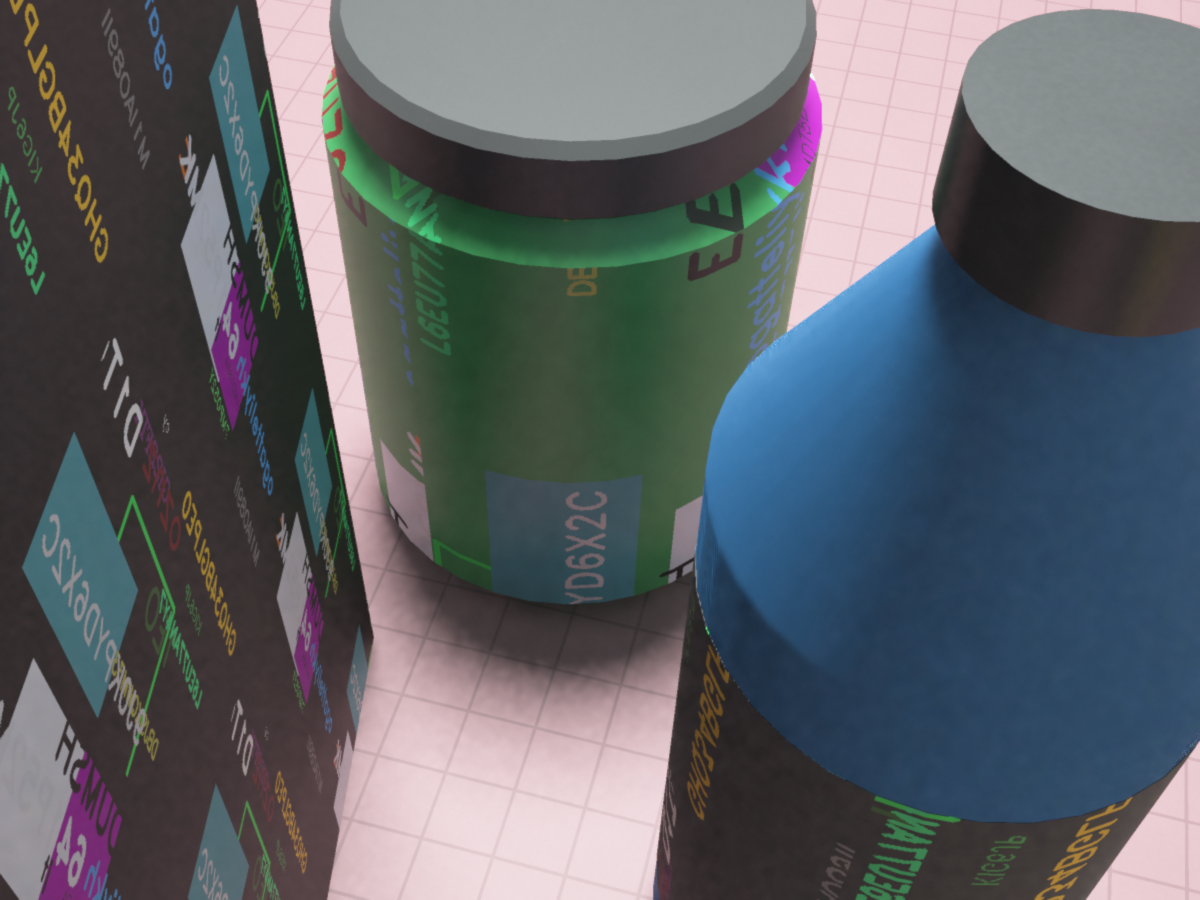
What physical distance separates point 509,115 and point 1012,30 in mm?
96

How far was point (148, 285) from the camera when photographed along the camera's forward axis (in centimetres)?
14.2

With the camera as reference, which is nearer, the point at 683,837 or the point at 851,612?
the point at 851,612

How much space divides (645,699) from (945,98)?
8.72 inches

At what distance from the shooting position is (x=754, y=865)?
186 millimetres

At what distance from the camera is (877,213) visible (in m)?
0.379

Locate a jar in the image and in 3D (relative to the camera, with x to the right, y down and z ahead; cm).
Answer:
(564, 264), at (-0.5, -2.9, 21.8)

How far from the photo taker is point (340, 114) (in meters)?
0.236

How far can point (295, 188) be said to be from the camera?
38.0 centimetres

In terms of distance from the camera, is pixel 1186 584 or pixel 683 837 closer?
pixel 1186 584

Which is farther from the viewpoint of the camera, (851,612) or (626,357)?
(626,357)

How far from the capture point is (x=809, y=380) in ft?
0.491

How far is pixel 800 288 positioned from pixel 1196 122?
240 millimetres

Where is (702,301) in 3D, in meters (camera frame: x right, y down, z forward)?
(0.017, -0.024, 0.231)

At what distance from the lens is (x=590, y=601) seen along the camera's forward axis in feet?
0.947

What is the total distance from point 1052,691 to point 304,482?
0.121 m

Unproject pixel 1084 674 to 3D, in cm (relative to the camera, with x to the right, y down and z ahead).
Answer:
(4.8, 2.2, 13.8)

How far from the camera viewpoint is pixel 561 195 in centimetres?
21.1
